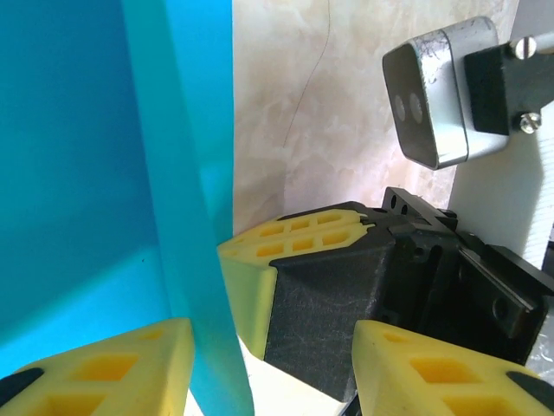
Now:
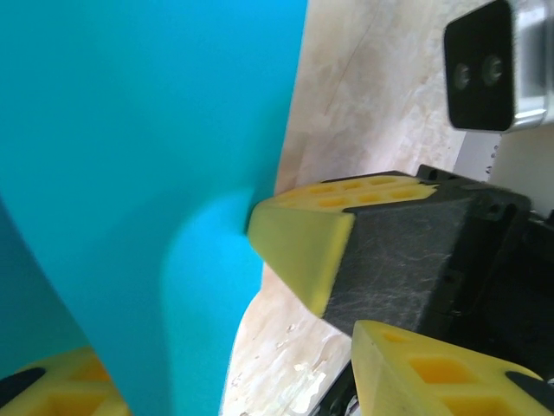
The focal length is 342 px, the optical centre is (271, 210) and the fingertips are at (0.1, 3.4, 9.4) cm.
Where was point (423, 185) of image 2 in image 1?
[361, 224]
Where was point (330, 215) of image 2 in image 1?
[256, 269]
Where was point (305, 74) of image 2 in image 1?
[247, 117]
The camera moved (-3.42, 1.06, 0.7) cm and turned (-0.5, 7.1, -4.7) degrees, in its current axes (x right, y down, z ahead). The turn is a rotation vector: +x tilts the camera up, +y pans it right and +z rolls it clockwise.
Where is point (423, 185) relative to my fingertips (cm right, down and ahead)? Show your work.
Match in image 1: (361, 224)
Lens distortion: small
Corrected for the turn = (361, 224) rotated by (0.5, -7.1, 4.7) degrees = (316, 226)
Parallax in x = 316 - 423 = -107 px
Pixels from centre = 316 - 271 = 45 px
Depth = (focal length × move right - pixels from centre × move ahead) / parallax = (342 × (-3.42) - 45 × 0.7) / (-107) = (-1169.64 - 31.5) / (-107) = -1201.14 / (-107) = 11.2 cm
Right of the camera = (x - centre x) × depth / focal length = (423 - 271) × 11.2 / 342 = 5.0 cm
Down from the camera = (y - centre y) × depth / focal length = (185 - 210) × 11.2 / 342 = -0.8 cm
From the fingertips = (right, down, depth) - fingertips = (5.0, -0.8, 11.2) - (0.1, 3.4, 9.4) = (4.9, -4.2, 1.8) cm
Between the fingers? no
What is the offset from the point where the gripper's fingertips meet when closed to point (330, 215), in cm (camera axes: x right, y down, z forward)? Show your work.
Match in image 1: (256, 269)
Lens distortion: small
Corrected for the turn = (256, 269) rotated by (0.5, -7.1, 4.7) degrees = (208, 264)
Parallax in x = 208 - 330 = -122 px
Pixels from centre = 208 - 271 = -63 px
Depth = (focal length × move right - pixels from centre × move ahead) / parallax = (342 × (-3.42) - (-63) × 0.7) / (-122) = (-1169.64 - (-44.1)) / (-122) = -1125.54 / (-122) = 9.2 cm
Right of the camera = (x - centre x) × depth / focal length = (330 - 271) × 9.2 / 342 = 1.6 cm
Down from the camera = (y - centre y) × depth / focal length = (215 - 210) × 9.2 / 342 = 0.1 cm
From the fingertips = (right, down, depth) - fingertips = (1.6, 0.1, 9.2) - (0.1, 3.4, 9.4) = (1.5, -3.3, -0.2) cm
Between the fingers? no
